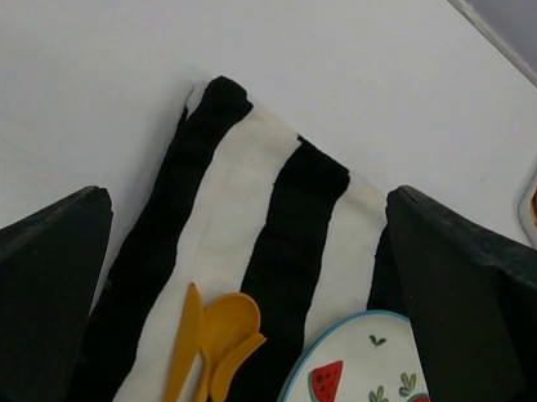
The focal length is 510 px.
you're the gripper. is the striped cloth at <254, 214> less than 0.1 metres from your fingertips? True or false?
False
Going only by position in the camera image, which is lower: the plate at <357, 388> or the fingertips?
The plate at <357, 388>
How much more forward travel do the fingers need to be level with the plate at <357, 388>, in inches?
0.4
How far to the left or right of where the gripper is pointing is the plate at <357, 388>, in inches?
right 2.9
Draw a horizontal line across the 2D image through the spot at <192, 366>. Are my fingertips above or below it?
Above
